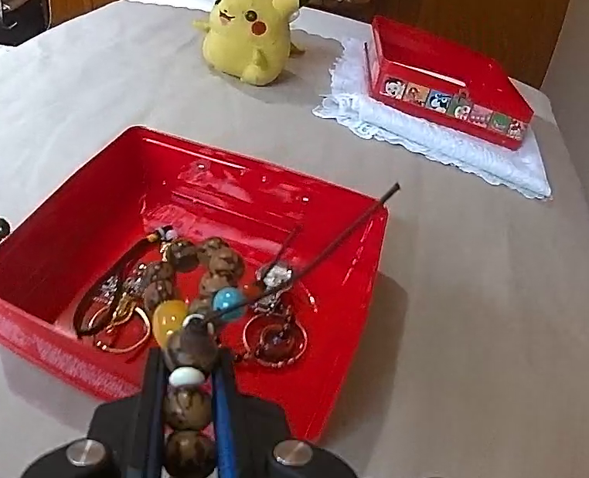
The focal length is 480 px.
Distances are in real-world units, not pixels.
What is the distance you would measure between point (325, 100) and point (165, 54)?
26.7 cm

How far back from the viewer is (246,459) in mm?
76

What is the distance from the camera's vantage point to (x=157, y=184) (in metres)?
0.45

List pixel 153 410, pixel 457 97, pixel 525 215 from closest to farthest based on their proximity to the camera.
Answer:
1. pixel 153 410
2. pixel 525 215
3. pixel 457 97

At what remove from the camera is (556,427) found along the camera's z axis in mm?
342

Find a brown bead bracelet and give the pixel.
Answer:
(186,398)

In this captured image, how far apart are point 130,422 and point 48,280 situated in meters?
0.30

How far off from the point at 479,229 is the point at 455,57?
39.9 cm

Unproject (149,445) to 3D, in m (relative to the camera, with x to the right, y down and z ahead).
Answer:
(-0.025, 0.037, 0.077)

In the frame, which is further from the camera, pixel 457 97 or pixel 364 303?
pixel 457 97

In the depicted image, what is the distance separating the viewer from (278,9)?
0.58 metres

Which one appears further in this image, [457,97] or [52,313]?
[457,97]

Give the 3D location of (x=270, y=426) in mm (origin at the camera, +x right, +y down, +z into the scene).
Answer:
(-3, 36, 87)

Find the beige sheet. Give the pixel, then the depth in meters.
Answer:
[495,330], 0.407 meters

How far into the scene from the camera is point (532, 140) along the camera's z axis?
0.67 m

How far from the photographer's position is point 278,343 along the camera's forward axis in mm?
340

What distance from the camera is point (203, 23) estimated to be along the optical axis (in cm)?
62.4

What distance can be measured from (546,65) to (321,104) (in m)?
2.30

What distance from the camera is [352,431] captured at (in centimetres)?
31.0
